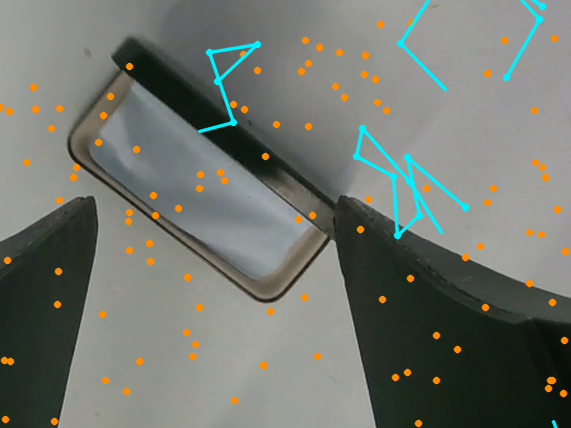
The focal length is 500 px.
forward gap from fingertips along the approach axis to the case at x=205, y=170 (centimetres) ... 10
